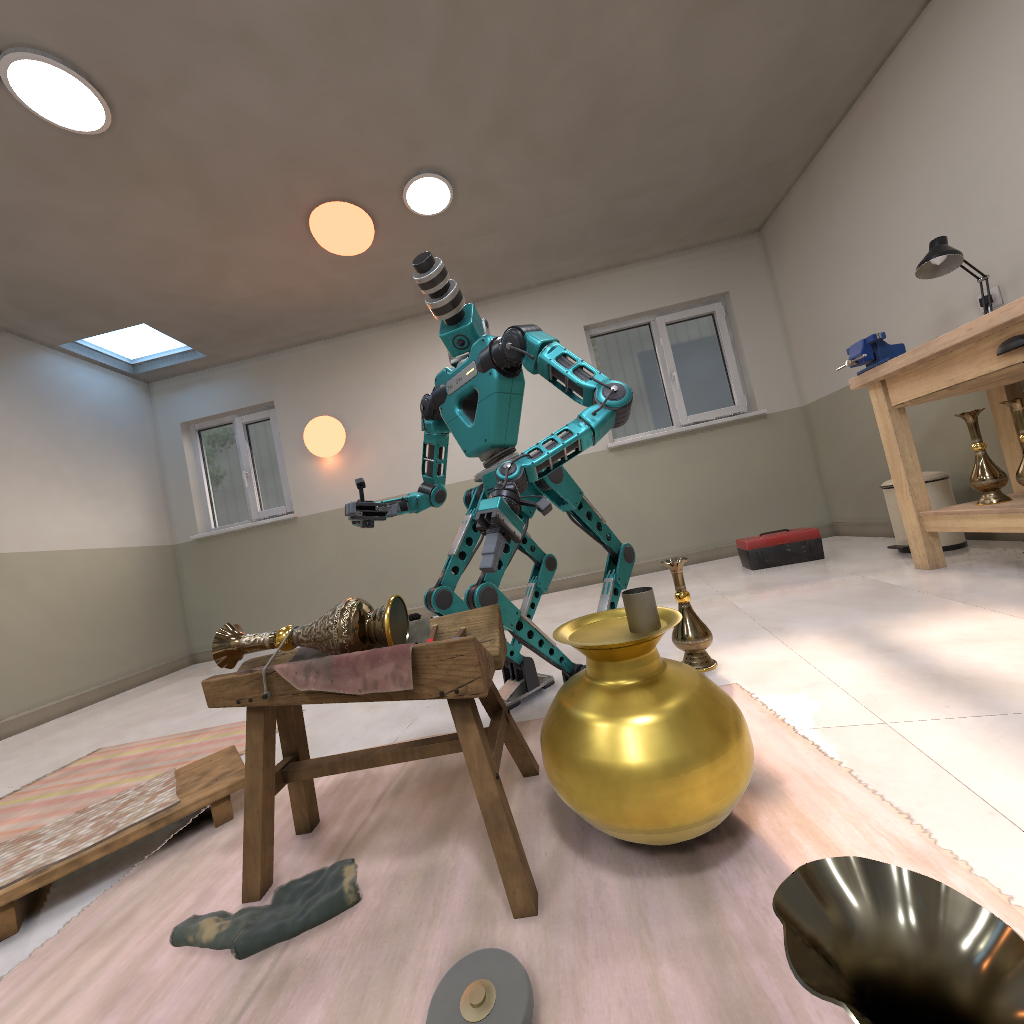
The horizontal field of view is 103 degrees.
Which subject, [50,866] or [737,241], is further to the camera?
[737,241]

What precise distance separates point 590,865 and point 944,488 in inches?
96.72

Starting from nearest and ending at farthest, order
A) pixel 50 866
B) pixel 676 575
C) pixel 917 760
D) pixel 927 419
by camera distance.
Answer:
pixel 917 760, pixel 50 866, pixel 676 575, pixel 927 419

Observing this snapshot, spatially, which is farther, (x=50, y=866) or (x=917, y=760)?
(x=50, y=866)

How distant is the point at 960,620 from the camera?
3.838 ft

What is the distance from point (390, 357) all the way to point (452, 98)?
1803 mm

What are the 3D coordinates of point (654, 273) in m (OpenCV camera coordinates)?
(1.119, -1.873, 3.183)

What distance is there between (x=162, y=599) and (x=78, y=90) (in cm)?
304.2

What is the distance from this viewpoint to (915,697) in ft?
2.80

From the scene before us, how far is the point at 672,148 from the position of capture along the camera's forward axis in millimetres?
2231

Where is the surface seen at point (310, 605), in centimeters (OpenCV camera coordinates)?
(-163.0, 75.6, 328.0)

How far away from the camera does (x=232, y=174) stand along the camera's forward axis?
1.88m

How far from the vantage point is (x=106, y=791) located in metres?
1.22

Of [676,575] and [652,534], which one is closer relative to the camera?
[676,575]

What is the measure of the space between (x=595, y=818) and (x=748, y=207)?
3.75 m

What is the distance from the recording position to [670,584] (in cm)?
251.5

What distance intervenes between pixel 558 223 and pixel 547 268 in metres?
0.43

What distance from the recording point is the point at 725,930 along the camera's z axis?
1.568 feet

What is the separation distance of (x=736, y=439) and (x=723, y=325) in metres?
0.92

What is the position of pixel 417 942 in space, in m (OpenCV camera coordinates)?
(-0.127, 0.576, 0.543)

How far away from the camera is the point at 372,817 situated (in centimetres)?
83.0

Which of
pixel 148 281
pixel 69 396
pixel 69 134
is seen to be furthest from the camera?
pixel 69 396

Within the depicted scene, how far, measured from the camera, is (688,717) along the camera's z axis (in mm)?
583
